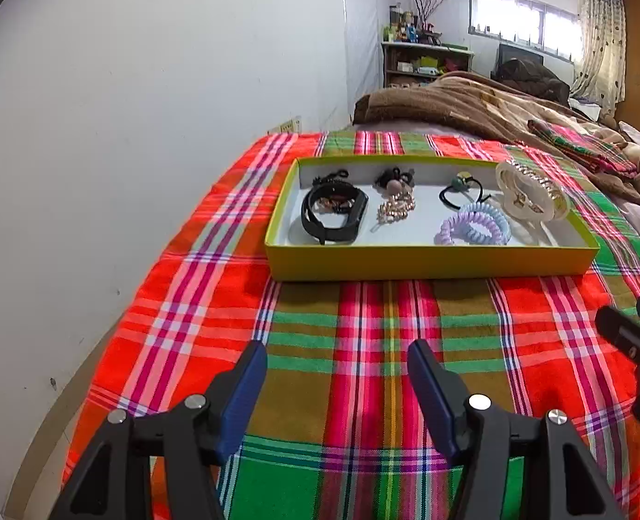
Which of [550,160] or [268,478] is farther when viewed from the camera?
[550,160]

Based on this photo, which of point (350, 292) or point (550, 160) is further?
point (550, 160)

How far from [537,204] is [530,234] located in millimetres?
30

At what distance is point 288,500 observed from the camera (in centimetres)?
10.0

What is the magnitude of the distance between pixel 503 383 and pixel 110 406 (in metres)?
0.251

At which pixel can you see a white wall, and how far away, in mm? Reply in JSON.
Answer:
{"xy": [131, 115], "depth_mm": 578}

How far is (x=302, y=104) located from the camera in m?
1.236

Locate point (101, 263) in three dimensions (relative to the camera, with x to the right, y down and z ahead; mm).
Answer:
(-622, 1, 634)

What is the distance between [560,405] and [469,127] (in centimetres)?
51.1

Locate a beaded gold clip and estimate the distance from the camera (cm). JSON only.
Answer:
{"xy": [396, 210], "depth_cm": 25.0}

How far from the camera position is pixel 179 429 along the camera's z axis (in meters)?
0.060

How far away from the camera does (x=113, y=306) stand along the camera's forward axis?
69.8cm

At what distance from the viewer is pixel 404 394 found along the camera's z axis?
137 millimetres

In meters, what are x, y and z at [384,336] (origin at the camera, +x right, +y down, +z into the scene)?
(0.039, 0.046, 0.166)

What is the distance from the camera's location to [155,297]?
203mm

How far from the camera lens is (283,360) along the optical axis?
160mm

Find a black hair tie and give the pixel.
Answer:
[461,186]

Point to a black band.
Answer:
(335, 217)

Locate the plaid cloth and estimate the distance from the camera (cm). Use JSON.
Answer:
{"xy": [386, 338], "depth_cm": 16.5}

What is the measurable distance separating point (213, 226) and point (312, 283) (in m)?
0.128

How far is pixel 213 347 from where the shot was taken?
0.169 meters

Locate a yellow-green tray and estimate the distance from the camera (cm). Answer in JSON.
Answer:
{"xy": [428, 264], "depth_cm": 18.0}

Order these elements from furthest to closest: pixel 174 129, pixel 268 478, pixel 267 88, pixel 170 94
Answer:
1. pixel 267 88
2. pixel 174 129
3. pixel 170 94
4. pixel 268 478
